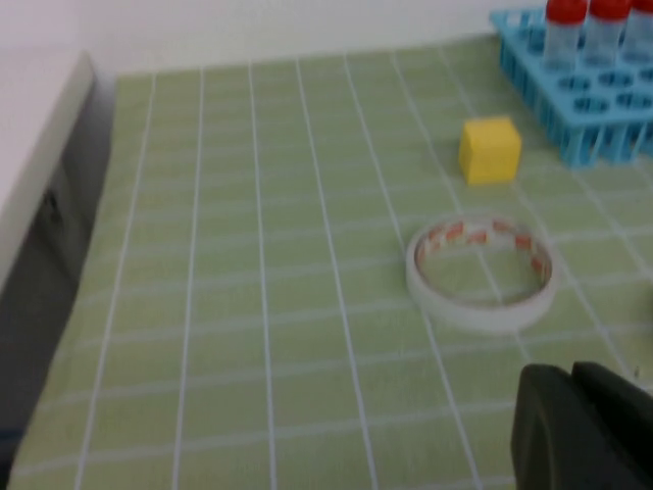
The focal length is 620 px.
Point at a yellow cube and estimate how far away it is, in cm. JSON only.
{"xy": [491, 143], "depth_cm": 46.4}
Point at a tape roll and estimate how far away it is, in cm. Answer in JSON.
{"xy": [467, 230], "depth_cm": 42.9}
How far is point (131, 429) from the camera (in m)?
0.338
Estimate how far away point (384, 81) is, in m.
0.627
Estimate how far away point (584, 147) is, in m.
0.486
